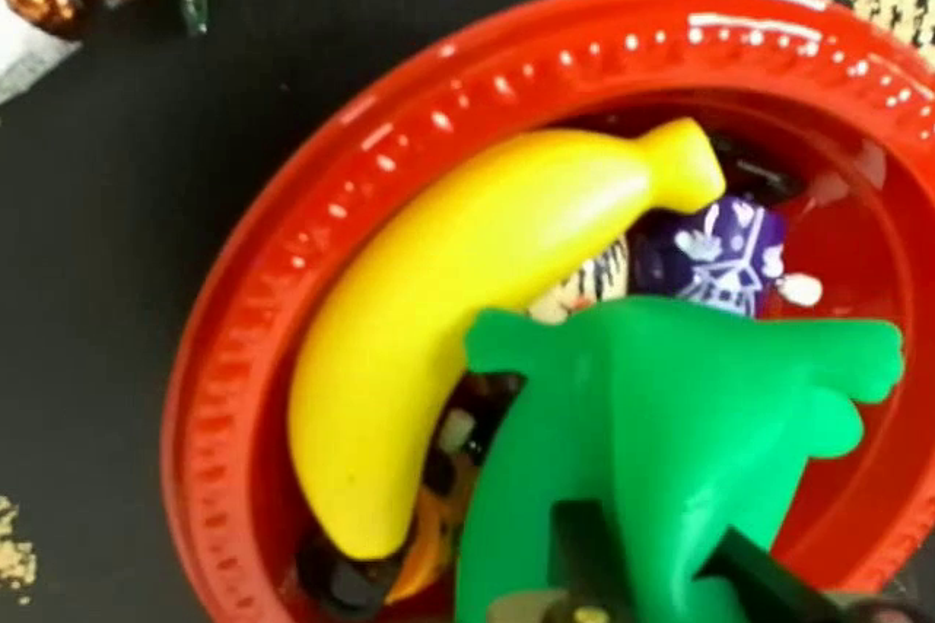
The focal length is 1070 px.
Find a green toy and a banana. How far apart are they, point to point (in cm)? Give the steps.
Green toy: pixel (681, 404), depth ≈ 15.4 cm
Banana: pixel (527, 210), depth ≈ 17.2 cm
Difference across the image ≈ 3.8 cm
Depth difference = 17.2 - 15.4 = 1.8 cm
Distance = √(difference across the image² + depth difference²) = √(3.8² + 1.8²) = 4.2 cm
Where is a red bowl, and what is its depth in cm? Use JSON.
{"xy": [740, 54], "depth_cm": 16.4}
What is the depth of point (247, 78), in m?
0.21
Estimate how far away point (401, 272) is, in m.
0.17
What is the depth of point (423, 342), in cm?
18.0
